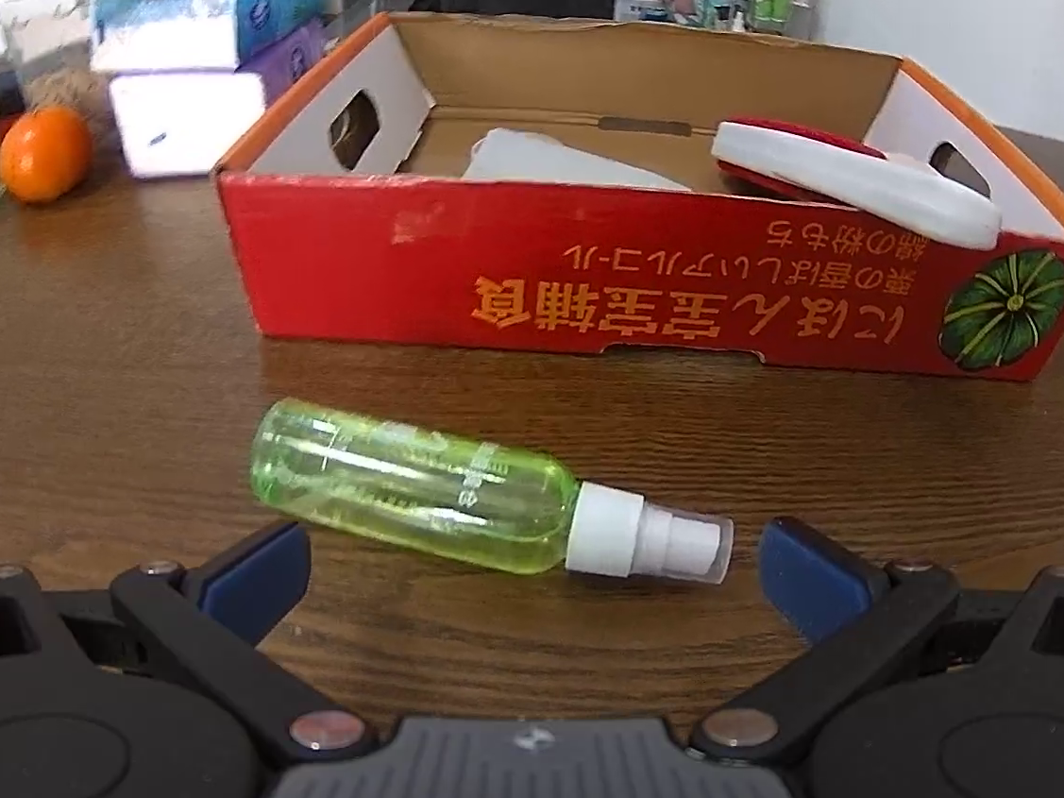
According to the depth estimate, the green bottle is 0.168 metres from the camera.
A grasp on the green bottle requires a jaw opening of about 0.030 metres.
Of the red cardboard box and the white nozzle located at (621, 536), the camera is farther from the red cardboard box.
